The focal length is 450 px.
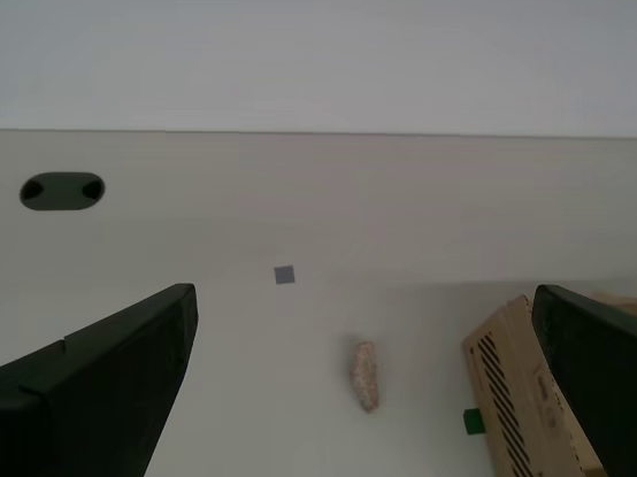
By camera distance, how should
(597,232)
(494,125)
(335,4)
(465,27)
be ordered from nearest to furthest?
(335,4) → (465,27) → (597,232) → (494,125)

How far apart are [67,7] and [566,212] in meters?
0.689

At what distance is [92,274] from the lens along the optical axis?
52.3 cm

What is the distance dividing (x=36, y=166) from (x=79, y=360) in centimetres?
64.1

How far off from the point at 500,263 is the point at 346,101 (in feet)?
1.023

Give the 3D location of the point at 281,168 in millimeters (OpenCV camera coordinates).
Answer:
(-53, -99, 637)

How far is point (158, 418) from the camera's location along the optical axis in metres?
0.089

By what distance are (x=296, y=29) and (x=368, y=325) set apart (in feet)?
1.209

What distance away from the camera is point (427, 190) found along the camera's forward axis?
25.26 inches

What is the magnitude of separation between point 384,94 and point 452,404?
42.3 centimetres

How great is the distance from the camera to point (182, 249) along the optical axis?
21.67 inches

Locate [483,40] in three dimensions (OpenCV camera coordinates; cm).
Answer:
(22.1, -26.5, 59.5)

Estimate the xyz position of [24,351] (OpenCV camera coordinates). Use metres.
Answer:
(-0.304, 0.117, 0.469)

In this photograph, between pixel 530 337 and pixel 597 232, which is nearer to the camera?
pixel 530 337

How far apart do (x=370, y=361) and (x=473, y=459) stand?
140mm

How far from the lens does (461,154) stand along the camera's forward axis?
68.7 centimetres

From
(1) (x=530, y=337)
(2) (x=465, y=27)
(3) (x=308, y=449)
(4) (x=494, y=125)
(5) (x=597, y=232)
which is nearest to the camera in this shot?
(1) (x=530, y=337)

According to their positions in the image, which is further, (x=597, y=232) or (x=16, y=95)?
(x=597, y=232)

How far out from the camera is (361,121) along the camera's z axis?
2.251 ft

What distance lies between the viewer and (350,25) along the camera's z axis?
553mm

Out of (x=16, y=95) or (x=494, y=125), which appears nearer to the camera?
(x=16, y=95)

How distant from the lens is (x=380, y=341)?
51.3cm

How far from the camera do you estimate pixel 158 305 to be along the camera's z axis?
91 millimetres
